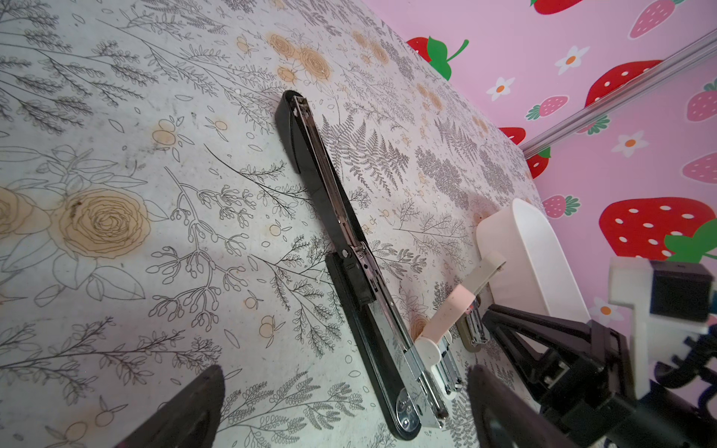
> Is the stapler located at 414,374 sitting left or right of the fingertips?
I'd say right.
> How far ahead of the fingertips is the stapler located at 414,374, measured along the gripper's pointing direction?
The stapler located at 414,374: 61 millimetres.
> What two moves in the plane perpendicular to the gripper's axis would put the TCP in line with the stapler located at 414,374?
It's 51 millimetres to the right and 83 millimetres down in the gripper's frame.
